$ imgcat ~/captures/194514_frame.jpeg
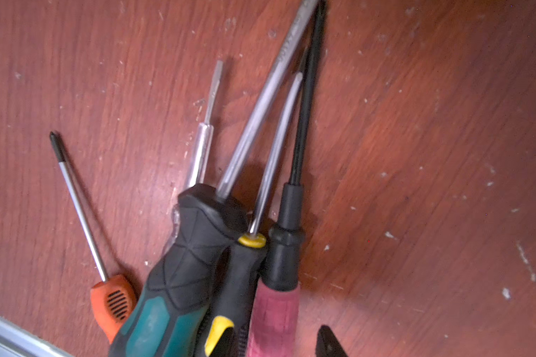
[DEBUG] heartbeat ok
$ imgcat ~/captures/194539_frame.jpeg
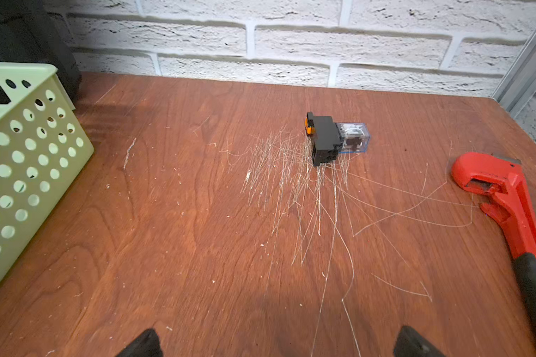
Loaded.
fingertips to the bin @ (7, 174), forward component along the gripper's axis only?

11.3 centimeters.

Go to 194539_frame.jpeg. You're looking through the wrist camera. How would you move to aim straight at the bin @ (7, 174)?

Left: 20.5 centimeters, then up: 2.5 centimeters.

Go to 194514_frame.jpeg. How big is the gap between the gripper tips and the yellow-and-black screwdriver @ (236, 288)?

2.6 centimeters.

